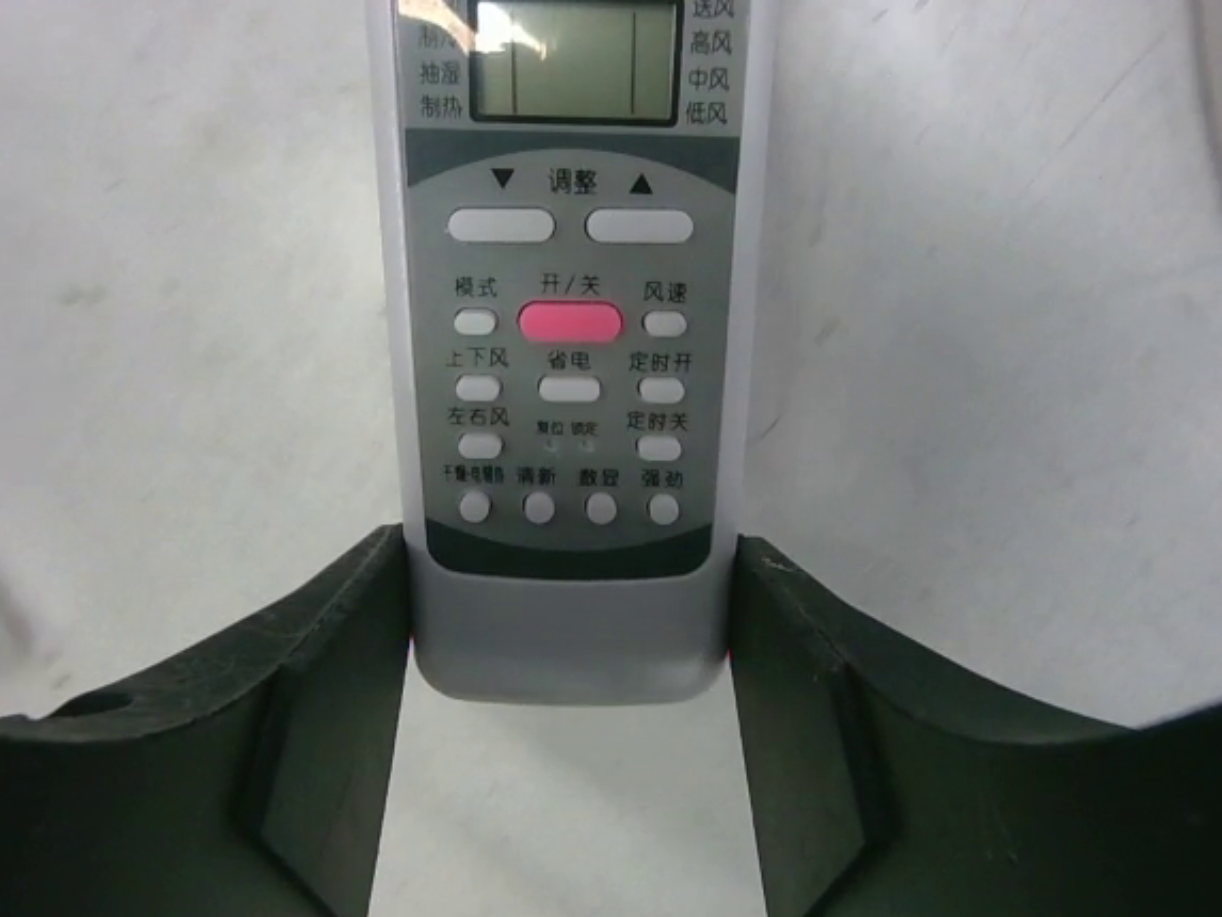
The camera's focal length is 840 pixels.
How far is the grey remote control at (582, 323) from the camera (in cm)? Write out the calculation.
Real span ~ 5.1 cm
Edge pixels: (391, 323), (753, 323)
Span in pixels = 753 - 391 = 362 px
Distance = focal length * real span / span in pixels = 840 * 5.1 / 362 = 11.8 cm
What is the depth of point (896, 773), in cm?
6.9
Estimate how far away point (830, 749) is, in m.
0.086
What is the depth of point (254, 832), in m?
0.074
